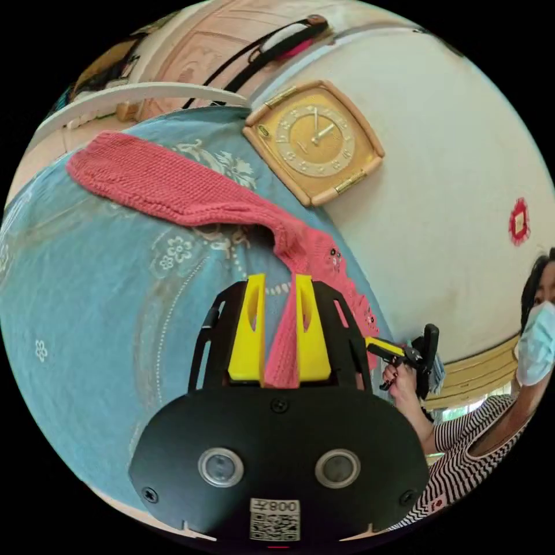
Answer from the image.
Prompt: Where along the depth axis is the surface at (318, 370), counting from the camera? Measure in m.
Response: 0.063 meters

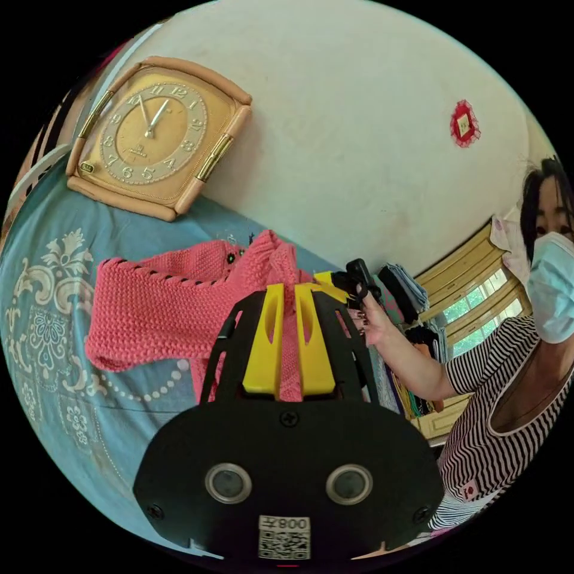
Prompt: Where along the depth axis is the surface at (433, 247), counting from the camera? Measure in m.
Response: 1.218 meters

